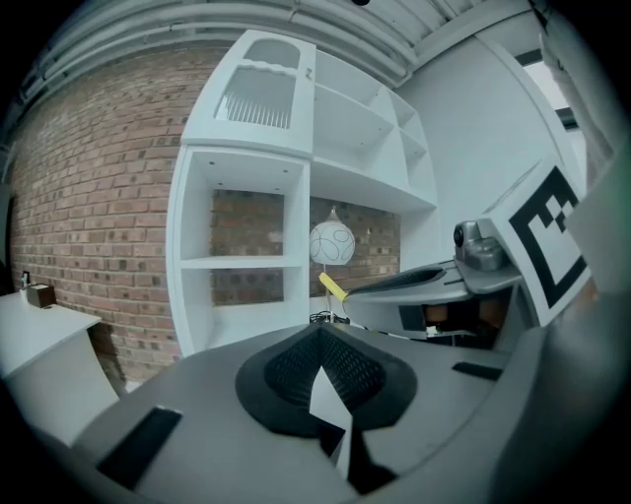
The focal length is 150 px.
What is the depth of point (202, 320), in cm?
31.6
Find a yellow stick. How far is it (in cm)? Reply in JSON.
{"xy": [325, 279], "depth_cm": 15.7}
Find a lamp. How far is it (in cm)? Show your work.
Pixel: (331, 240)
Edges: (315, 262), (346, 227)
Apparent size = sqrt((346 - 315)^2 + (262 - 227)^2) = 47 px
Actual size: about 12.4 cm
Depth = focal length * actual size / apparent size = 150 * 12.4 / 47 = 39.6 cm
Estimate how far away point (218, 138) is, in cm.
23.1
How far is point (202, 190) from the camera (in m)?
0.33
